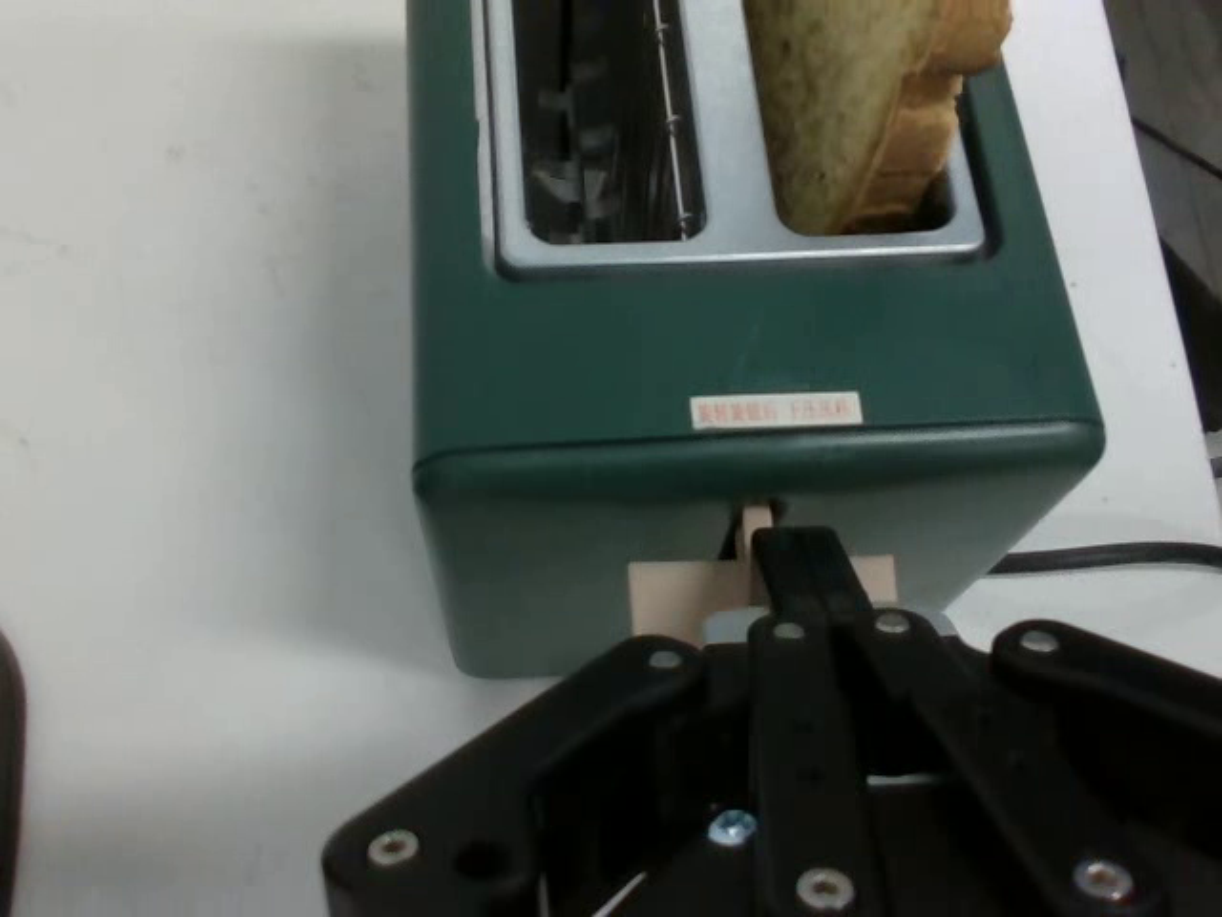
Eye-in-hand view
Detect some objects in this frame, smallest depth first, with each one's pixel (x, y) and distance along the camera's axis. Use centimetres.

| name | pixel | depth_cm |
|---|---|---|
| green toaster | [625, 350] | 20.5 |
| bread slice | [858, 98] | 22.9 |

